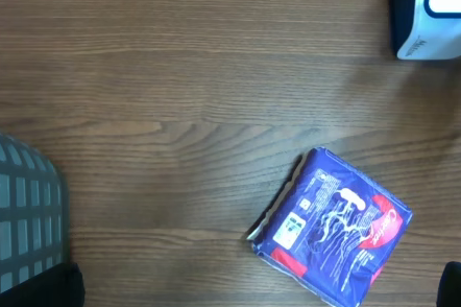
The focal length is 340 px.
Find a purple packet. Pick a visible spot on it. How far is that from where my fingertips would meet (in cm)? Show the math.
Where the fingertips would meet: at (252, 281), depth: about 9.5 cm
Purple packet: at (326, 236), depth: about 33.6 cm
Ahead = object depth - fingertip depth = 33.6 - 9.5 = 24.1 cm
Right of the fingertips: about 7.2 cm
Down from the fingertips: about 4.1 cm
Straight-line distance = sqrt(ahead^2 + right^2 + down^2) = sqrt(24.1^2 + 7.2^2 + 4.1^2) = 25.5 cm
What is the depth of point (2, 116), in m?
0.391
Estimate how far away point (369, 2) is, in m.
0.435
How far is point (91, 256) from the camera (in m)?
0.380
